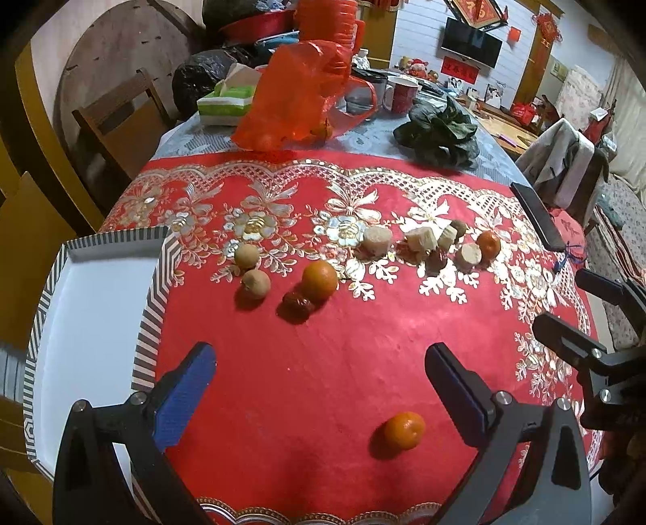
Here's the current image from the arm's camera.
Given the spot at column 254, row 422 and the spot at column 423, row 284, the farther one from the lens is the spot at column 423, row 284.
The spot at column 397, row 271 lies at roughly 0.253 m from the camera.
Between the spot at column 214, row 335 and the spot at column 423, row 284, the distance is 0.214 m.
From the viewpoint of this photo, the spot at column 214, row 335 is 0.209 m away.
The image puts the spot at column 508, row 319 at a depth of 0.225 m.
